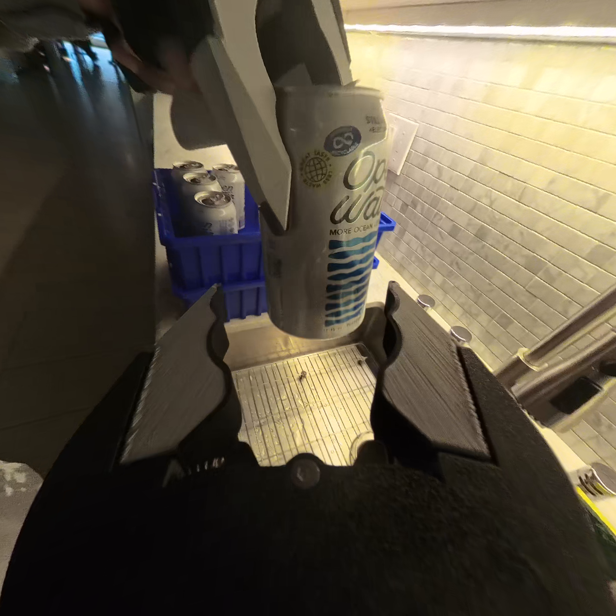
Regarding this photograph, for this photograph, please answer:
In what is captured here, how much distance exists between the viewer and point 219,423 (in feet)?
0.221

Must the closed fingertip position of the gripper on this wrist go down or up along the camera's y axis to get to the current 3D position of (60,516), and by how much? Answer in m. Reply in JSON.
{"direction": "down", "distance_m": 0.054}

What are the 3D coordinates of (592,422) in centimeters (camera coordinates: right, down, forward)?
(45.0, 18.1, 40.8)

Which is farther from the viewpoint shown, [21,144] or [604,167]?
[21,144]

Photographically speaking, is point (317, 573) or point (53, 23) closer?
point (317, 573)

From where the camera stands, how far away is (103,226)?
214.0 centimetres

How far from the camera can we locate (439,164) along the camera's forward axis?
0.577 meters

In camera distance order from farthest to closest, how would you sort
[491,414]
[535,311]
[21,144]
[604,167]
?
[21,144], [535,311], [604,167], [491,414]

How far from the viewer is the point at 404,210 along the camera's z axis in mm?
690

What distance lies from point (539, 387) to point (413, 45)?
765 mm

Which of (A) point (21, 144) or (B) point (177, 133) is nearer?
(B) point (177, 133)

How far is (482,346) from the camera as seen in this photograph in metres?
0.553

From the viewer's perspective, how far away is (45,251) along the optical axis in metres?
1.820

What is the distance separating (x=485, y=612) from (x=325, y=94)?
0.443ft

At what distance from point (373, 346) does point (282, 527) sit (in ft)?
2.272

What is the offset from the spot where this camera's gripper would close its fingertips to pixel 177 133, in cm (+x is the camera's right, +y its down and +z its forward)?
(-6.2, -6.8, -3.1)

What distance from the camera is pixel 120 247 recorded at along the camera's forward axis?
1989 mm

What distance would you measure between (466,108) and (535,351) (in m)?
0.474

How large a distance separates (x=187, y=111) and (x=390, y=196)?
715 millimetres

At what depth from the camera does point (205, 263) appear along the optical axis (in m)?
0.396

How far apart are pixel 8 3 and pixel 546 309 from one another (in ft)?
2.152

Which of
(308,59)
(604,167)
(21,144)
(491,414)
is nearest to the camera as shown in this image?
(491,414)

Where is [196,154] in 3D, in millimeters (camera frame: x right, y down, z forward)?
(-511, -704, 1187)

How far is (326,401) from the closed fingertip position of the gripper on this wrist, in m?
0.522

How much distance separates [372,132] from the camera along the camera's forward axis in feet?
0.339

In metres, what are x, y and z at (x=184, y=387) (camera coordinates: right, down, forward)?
(-0.035, 0.023, 0.074)

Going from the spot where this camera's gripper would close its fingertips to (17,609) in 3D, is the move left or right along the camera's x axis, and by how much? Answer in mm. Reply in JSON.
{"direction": "left", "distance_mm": 44}
